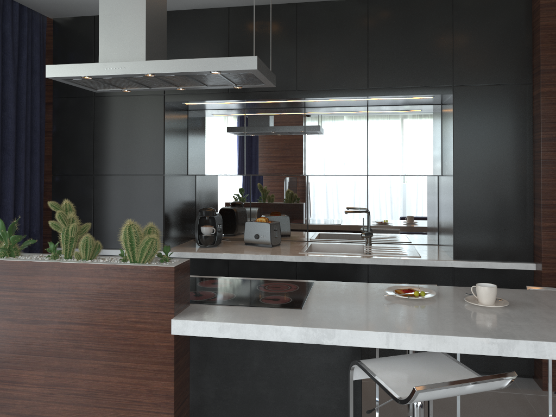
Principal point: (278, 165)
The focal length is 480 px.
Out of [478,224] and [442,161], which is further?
[442,161]

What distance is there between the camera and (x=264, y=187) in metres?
4.12

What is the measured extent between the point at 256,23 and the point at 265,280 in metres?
1.87

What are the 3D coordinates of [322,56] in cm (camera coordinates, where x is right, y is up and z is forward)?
(31, 77, 337)

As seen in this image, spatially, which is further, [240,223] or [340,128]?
[240,223]

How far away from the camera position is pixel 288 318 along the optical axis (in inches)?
75.6

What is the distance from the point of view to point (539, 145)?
3.01 meters

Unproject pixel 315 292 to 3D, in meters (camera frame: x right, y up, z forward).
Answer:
(0.18, -0.62, 2.34)

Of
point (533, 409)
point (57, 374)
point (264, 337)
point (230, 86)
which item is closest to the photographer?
point (264, 337)

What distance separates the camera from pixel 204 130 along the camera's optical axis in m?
4.02

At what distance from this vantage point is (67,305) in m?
2.02

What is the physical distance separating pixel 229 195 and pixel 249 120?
689 millimetres

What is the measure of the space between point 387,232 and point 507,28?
5.76ft

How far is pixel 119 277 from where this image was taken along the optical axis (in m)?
1.98

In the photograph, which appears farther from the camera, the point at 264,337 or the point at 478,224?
the point at 478,224

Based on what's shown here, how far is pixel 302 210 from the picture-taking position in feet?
13.3

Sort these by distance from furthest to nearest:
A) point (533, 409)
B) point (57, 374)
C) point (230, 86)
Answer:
point (533, 409), point (230, 86), point (57, 374)

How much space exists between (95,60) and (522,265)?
11.0ft

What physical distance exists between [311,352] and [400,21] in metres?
2.28

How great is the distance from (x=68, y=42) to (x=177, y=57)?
0.91 metres

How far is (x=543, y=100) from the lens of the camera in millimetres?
2976

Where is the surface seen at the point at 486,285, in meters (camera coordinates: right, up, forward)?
(0.94, -0.54, 2.16)

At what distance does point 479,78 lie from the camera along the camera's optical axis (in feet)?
10.4
